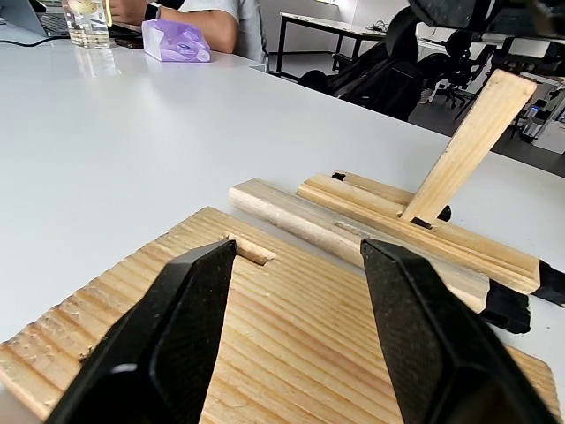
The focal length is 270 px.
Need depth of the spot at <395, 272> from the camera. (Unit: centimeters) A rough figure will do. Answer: It's 7 cm away.
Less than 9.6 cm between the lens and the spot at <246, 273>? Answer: No
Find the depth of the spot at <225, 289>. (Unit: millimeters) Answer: Its depth is about 91 mm.
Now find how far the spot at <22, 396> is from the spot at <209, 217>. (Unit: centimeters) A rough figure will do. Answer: 13 cm
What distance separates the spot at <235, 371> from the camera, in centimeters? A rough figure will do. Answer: Looks like 12 cm.
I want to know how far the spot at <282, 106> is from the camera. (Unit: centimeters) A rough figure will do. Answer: The camera is 49 cm from the spot at <282, 106>.
